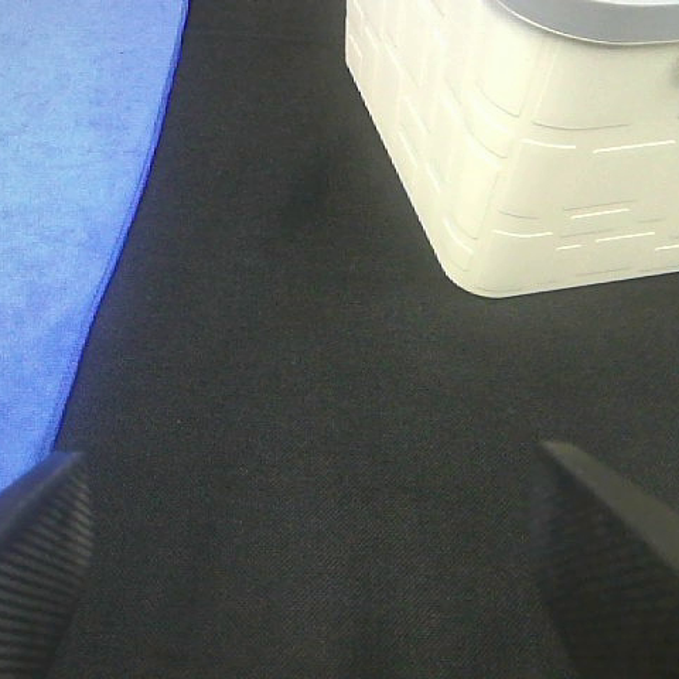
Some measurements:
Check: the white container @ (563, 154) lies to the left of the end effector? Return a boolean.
False
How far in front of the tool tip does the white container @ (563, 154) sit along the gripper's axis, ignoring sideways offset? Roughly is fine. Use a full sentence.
Depth-wise, along the approach, the white container @ (563, 154) lies in front of the fingers by 26cm.
